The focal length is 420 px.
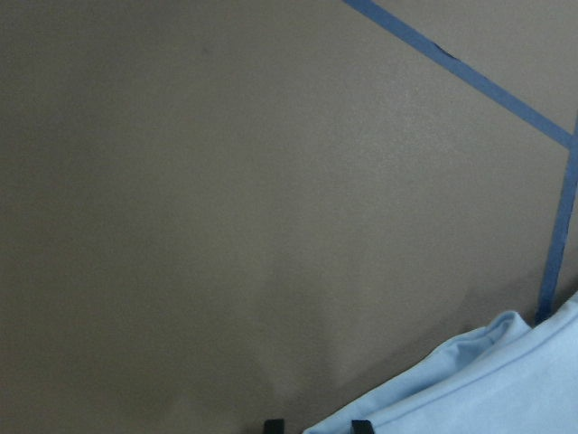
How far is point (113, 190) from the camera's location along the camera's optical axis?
0.16 m

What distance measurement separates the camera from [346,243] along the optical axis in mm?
181

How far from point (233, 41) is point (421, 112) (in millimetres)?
96

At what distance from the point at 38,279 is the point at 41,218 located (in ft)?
0.07

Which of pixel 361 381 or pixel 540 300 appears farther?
pixel 540 300

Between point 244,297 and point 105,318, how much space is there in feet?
0.16

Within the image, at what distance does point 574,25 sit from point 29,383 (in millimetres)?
336

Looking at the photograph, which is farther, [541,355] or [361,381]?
[541,355]

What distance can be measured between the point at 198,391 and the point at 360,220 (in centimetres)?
9.5

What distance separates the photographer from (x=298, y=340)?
0.17 metres

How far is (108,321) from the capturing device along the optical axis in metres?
0.15

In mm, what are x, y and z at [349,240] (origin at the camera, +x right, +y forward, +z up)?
(26, 182, -9)

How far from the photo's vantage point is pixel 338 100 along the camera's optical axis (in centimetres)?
19.3

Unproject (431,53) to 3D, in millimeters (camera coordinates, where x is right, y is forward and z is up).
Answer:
(73, 216, 85)

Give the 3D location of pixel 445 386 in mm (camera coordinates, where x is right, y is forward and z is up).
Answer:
(67, 179, -71)

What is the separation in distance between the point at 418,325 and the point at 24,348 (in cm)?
15.2

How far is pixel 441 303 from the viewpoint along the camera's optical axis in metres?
0.19

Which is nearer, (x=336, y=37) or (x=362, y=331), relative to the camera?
(x=362, y=331)

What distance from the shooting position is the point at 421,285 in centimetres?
18.9

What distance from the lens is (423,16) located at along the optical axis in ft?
0.72

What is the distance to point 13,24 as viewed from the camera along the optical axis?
0.508 ft
